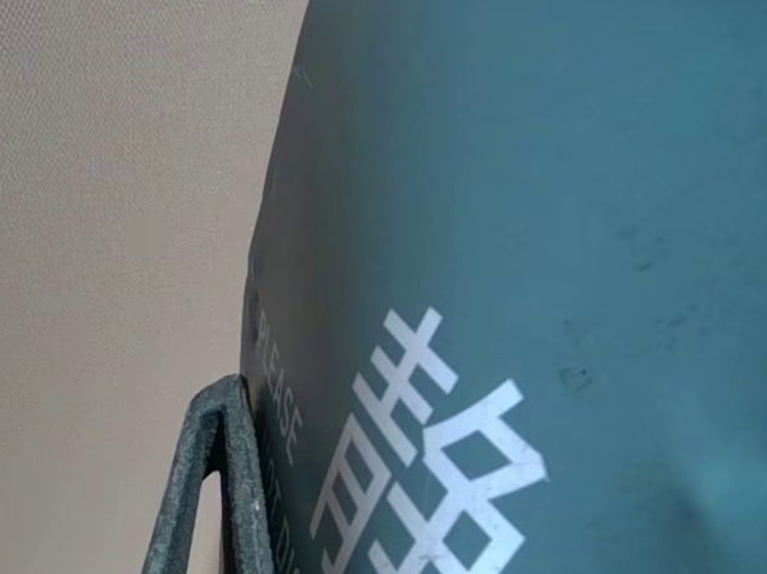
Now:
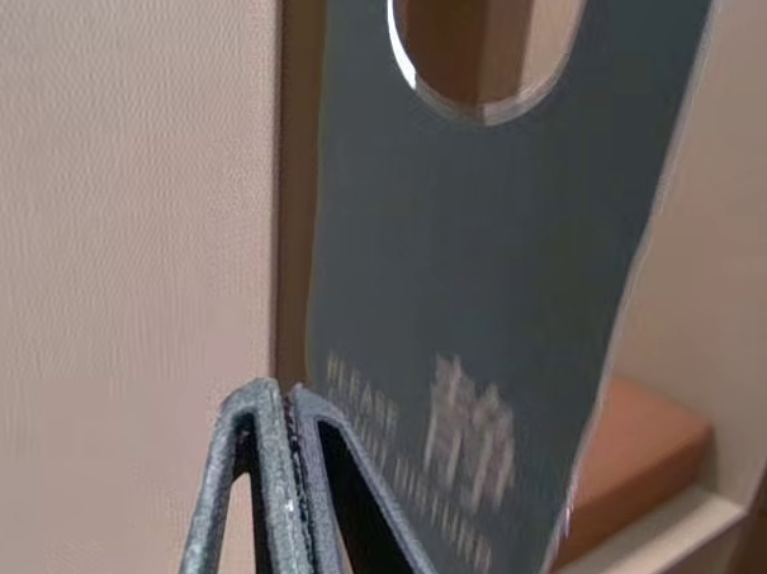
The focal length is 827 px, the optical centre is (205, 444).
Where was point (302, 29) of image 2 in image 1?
out of view
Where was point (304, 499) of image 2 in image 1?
on the gripper
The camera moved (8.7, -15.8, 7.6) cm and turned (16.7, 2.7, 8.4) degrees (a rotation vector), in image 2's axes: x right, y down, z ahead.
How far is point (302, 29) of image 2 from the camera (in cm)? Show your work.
Same point in image 1: out of view, so can't triangulate
Depth by eye ~ 18.7 cm
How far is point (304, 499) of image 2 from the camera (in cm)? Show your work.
Same point in image 1: it moves with the camera, so can't triangulate
Depth by eye ~ 10.1 cm
